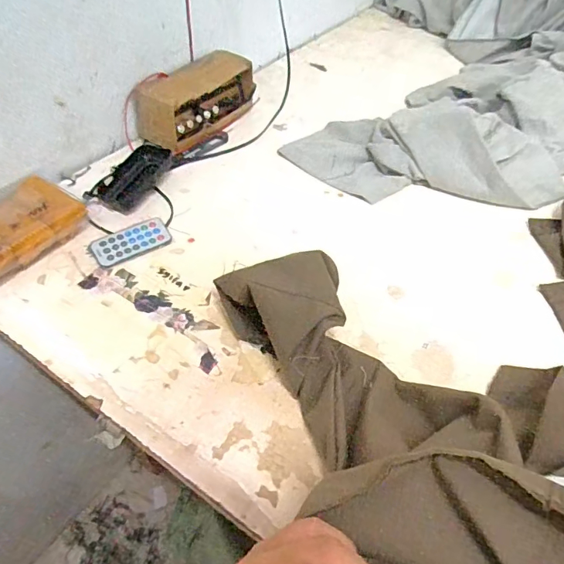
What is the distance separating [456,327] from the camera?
464 mm

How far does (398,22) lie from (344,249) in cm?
70.6

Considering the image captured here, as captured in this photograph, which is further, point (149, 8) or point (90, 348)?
point (149, 8)

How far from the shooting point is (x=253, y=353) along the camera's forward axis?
43.5 centimetres

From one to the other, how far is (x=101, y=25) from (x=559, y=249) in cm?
59.1

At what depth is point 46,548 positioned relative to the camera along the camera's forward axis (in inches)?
37.24

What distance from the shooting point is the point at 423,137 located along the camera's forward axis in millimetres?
598

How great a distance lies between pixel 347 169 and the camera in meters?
0.618

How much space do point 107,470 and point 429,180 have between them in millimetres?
915

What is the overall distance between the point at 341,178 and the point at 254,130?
0.527ft

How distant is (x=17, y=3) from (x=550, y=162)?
0.657 meters

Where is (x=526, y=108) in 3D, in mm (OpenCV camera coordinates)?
(343, -243, 640)

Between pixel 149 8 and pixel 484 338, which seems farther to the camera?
pixel 149 8

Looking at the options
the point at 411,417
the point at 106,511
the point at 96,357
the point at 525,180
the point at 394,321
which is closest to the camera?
the point at 411,417

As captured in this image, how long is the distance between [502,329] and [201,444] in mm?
317

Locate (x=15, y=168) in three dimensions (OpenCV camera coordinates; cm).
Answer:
(-30.9, -13.1, 52.7)

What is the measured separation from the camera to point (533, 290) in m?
0.499

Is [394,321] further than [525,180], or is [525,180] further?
[525,180]

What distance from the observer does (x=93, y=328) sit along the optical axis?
44.4cm

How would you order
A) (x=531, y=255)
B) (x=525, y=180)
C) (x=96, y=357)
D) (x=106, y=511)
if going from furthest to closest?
(x=106, y=511) > (x=525, y=180) > (x=531, y=255) > (x=96, y=357)

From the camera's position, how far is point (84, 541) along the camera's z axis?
0.961m

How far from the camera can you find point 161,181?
583mm

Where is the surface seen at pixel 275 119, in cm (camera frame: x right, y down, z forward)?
(-1.0, -24.7, 69.4)
